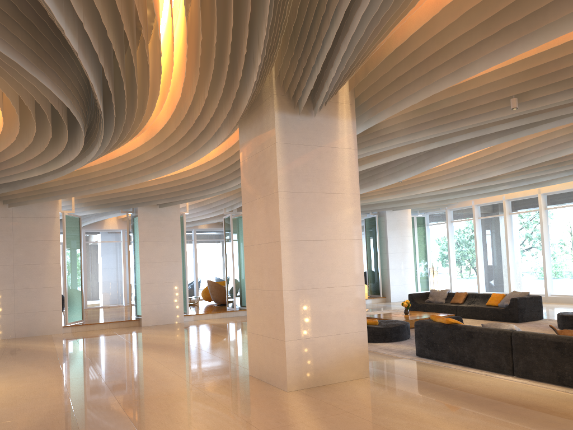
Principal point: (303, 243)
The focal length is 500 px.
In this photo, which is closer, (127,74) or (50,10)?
(50,10)

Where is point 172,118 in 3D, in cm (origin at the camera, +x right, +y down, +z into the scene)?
(-214, -203, 809)

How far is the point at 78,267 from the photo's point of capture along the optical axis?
14785 millimetres

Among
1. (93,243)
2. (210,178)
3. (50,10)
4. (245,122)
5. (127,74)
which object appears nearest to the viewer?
(50,10)

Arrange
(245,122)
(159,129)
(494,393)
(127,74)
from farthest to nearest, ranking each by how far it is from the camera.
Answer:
(159,129) → (127,74) → (245,122) → (494,393)

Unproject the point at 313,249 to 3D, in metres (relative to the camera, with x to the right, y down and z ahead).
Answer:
(0.12, 0.08, 6.44)

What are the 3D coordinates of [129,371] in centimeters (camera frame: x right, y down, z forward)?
(-279, 205, 795)

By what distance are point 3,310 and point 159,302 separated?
13.2 ft

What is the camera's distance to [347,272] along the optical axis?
668 centimetres

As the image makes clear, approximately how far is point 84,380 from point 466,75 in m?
6.68

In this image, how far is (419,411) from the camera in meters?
5.09

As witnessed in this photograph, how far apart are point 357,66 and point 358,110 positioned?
54.3 inches

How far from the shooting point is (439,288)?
2039 cm

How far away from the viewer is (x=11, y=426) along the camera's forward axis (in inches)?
207

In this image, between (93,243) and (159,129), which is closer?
(159,129)

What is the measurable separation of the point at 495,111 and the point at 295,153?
2966 mm

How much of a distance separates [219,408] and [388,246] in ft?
46.7

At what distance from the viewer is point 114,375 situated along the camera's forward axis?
7.65m

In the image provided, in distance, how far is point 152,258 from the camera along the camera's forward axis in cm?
1483

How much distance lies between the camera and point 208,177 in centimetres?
1194

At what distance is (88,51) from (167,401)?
3.98 meters

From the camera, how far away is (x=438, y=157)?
10.1 meters
